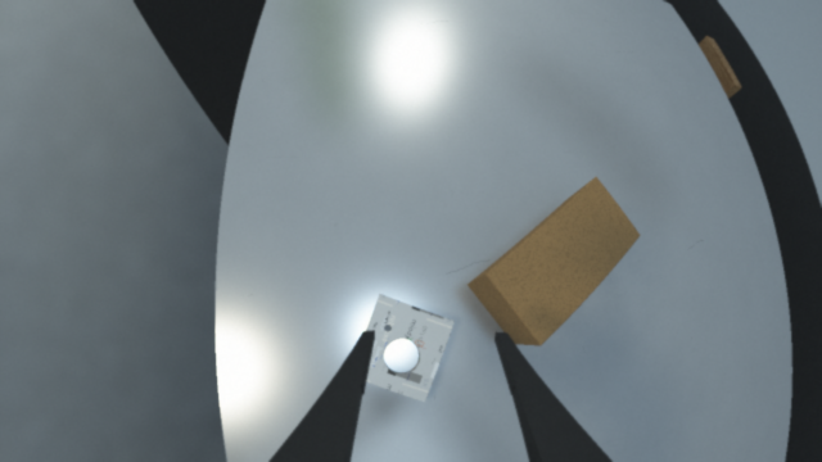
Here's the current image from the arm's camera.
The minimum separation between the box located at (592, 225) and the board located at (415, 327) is 30mm.
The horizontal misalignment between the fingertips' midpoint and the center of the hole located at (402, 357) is 21mm.
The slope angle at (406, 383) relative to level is 0°.
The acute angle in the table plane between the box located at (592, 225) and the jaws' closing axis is 39°.
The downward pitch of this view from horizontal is 73°.
